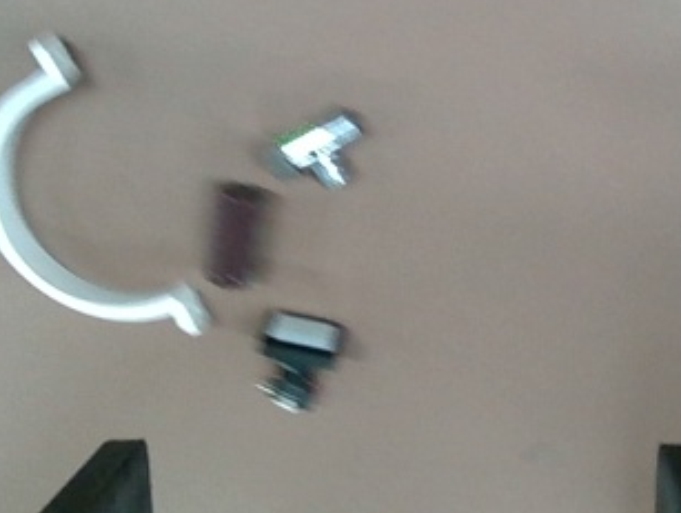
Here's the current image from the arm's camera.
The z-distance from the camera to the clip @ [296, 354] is 55.7 centimeters.
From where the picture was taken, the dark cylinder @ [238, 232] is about 53.9 centimeters away.
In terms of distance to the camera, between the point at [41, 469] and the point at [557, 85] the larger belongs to the point at [41, 469].
